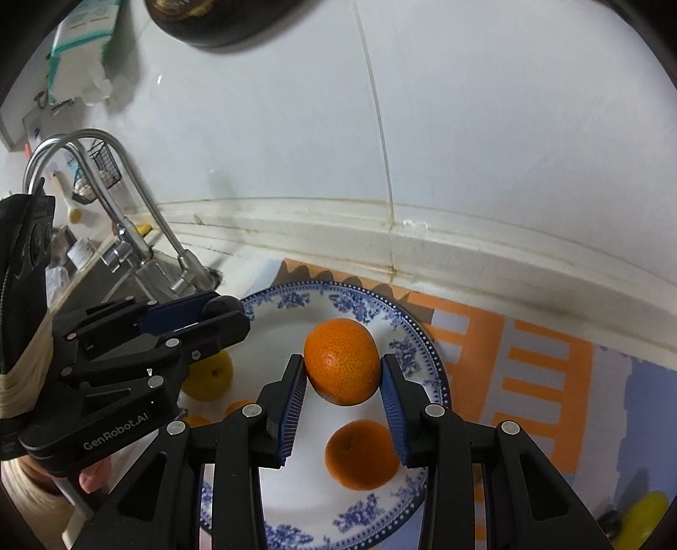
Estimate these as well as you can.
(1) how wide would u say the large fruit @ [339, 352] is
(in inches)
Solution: The large fruit @ [339, 352]: about 1.2 in.
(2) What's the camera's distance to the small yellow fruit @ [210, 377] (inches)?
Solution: The depth is 6.2 in.
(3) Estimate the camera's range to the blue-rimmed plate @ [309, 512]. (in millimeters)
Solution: Roughly 111 mm from the viewpoint.
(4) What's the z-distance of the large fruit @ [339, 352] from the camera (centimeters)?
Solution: Its depth is about 10.3 cm.
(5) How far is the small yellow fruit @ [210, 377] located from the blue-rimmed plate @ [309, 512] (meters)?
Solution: I'd say 0.110 m.
